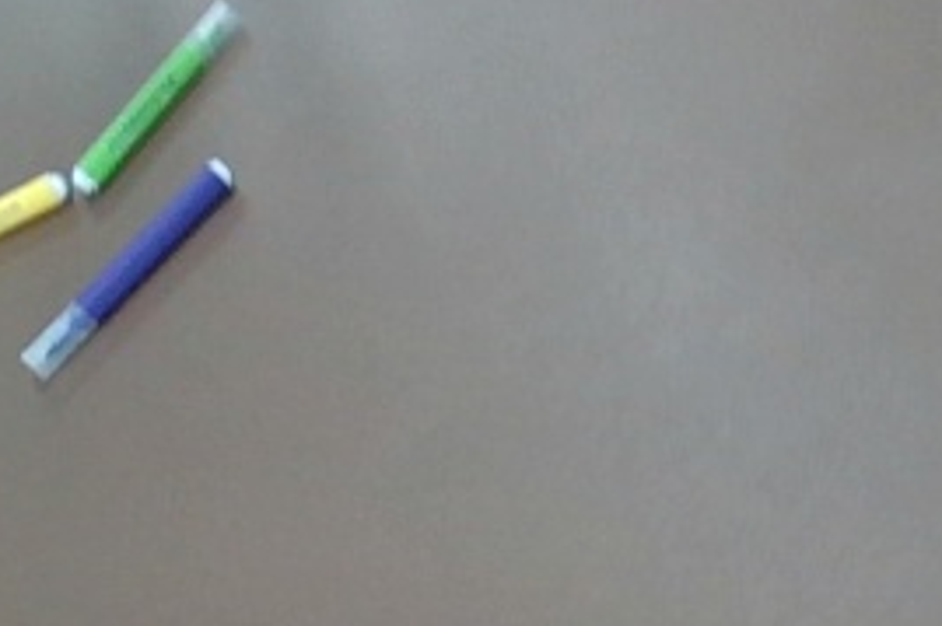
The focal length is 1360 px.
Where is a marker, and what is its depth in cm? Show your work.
Location: (197, 201)
Endpoints: (29, 368), (230, 168)
Apparent span = sqrt((230 - 29)^2 + (368 - 168)^2) = 284 px
True span: about 13.3 cm
Depth = focal length * true span / apparent span = 1360 * 13.3 / 284 = 63.7 cm
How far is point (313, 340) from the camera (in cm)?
57.2
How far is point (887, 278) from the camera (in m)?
0.48
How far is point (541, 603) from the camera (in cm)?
45.8
